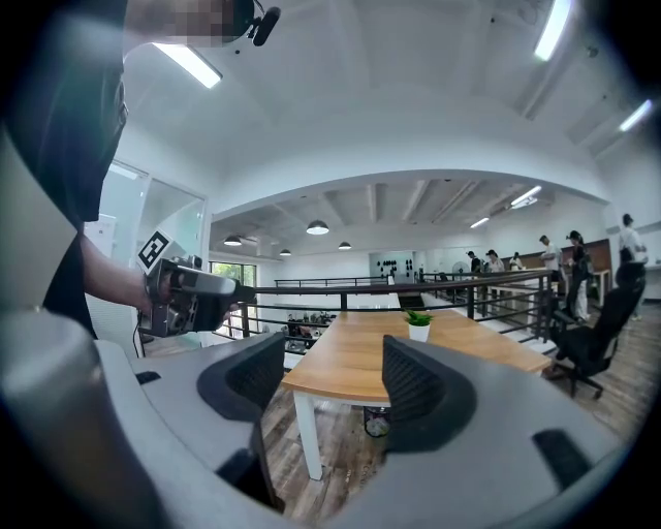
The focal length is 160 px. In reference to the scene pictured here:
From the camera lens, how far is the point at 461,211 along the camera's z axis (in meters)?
4.938

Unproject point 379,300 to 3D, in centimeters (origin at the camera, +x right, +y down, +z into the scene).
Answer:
(186.1, 152.7, 597.3)

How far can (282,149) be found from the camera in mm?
1880

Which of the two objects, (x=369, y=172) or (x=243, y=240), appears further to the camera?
(x=243, y=240)

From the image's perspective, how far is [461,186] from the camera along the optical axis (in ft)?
11.901

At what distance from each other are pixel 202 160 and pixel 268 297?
6.384 m

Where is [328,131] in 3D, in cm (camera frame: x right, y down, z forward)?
(-5.0, -170.2, 169.5)

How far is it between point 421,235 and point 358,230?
9.826 ft

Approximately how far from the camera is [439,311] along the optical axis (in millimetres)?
1162

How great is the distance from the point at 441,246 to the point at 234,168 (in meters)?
7.950

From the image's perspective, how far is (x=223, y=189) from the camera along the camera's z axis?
217.1 cm

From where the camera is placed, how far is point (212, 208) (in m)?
2.112

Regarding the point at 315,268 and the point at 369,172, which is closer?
the point at 369,172

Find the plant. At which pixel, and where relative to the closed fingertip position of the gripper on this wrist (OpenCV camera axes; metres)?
[421, 321], offset (0.438, 0.238, 0.562)

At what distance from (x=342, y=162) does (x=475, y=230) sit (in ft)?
26.131

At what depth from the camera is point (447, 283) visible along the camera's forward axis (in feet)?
4.221

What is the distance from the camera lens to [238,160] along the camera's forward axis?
2127 mm

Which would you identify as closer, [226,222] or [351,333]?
[351,333]
